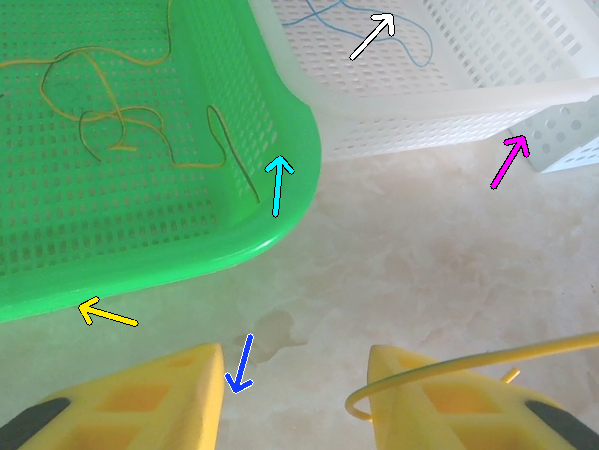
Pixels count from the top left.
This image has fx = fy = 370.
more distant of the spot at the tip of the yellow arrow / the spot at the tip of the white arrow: the spot at the tip of the white arrow
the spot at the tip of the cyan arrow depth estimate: 18.1 cm
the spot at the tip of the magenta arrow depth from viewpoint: 34.5 cm
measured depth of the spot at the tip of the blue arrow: 21.3 cm
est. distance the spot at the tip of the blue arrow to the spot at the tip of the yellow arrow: 10.3 cm
